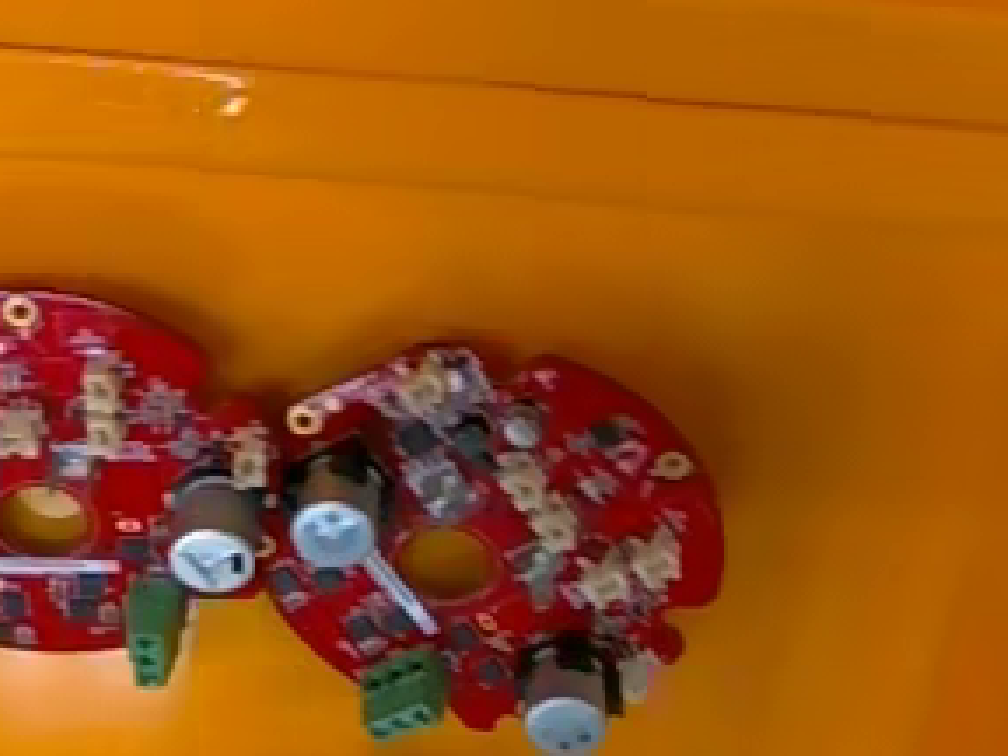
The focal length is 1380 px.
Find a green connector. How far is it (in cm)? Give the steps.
Location: (400, 694)
Endpoints: (363, 703), (445, 683)
Size in pixels = sqrt((445 - 363)^2 + (703 - 683)^2) = 84 px
Actual size: about 1.7 cm
Depth = focal length * actual size / size in pixels = 1380 * 1.7 / 84 = 27.9 cm
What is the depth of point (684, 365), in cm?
26.3
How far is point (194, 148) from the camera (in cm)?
18.4
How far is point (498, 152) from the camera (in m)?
0.184
